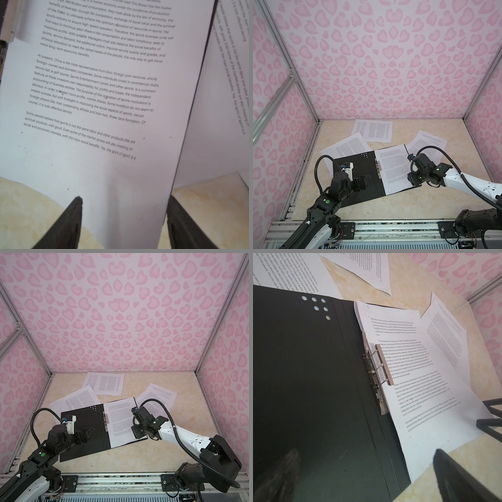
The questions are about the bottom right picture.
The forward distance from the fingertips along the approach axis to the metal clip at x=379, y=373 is 147 millimetres.
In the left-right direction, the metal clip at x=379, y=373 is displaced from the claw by 26 millimetres to the right.
